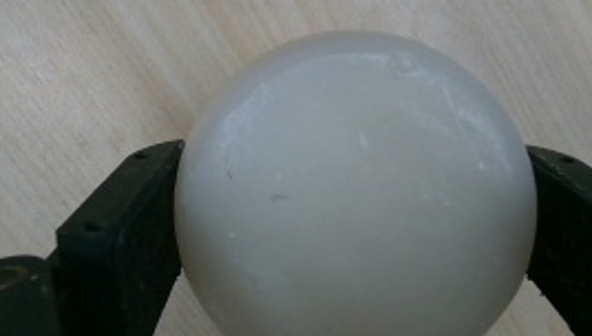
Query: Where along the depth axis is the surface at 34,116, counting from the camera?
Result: The surface at 34,116 sits about 124 millimetres away.
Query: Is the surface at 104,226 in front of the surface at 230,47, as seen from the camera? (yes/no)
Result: yes
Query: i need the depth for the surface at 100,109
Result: The camera is 125 millimetres from the surface at 100,109.
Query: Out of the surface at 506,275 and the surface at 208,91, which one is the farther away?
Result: the surface at 208,91
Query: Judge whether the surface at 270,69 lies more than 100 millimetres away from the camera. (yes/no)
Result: no
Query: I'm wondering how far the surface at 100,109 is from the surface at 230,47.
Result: Best guess: 38 millimetres.
